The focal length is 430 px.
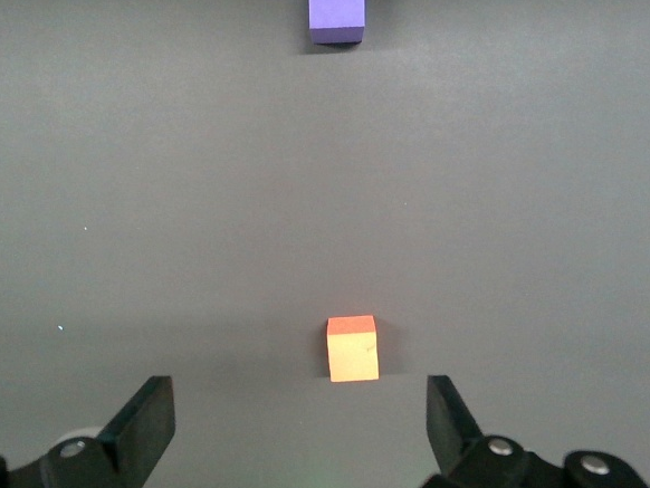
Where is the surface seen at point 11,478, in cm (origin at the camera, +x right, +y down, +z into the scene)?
(-7.5, 5.6, 10.2)

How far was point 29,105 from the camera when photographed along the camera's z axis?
55.7 cm

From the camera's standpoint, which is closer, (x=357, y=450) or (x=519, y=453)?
(x=519, y=453)

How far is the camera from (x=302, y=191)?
0.564 m

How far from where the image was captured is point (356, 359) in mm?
538

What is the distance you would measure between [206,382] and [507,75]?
574 millimetres

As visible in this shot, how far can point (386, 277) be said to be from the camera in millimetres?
581

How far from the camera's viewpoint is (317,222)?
57.1 cm

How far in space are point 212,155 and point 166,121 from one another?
7.4cm

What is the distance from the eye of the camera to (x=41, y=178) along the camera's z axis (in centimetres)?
57.4

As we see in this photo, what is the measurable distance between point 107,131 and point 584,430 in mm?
770

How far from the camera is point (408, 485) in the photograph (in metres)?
0.634

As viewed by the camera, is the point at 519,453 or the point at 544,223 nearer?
the point at 519,453

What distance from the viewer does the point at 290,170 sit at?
560mm

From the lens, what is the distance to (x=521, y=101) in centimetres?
53.5

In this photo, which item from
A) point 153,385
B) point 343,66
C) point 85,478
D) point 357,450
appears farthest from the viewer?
point 357,450

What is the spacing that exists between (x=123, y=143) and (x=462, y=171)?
44.4 centimetres

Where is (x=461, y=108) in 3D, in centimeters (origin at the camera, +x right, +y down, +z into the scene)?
(17.1, -16.9, 53.9)

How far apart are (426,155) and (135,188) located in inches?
15.12

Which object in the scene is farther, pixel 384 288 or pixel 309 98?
pixel 384 288

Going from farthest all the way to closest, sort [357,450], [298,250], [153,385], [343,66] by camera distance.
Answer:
[357,450]
[298,250]
[343,66]
[153,385]

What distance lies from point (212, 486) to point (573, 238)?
623 mm

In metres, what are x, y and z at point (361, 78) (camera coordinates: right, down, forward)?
(0.045, -0.207, 0.537)
